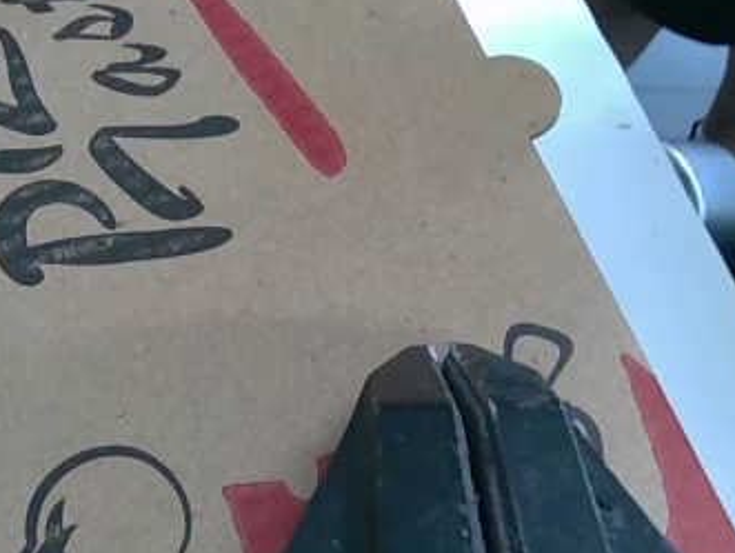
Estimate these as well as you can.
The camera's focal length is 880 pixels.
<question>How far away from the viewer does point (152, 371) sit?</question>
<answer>around 105 mm</answer>
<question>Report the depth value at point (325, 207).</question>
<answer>around 117 mm</answer>
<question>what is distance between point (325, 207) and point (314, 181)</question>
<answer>around 5 mm</answer>
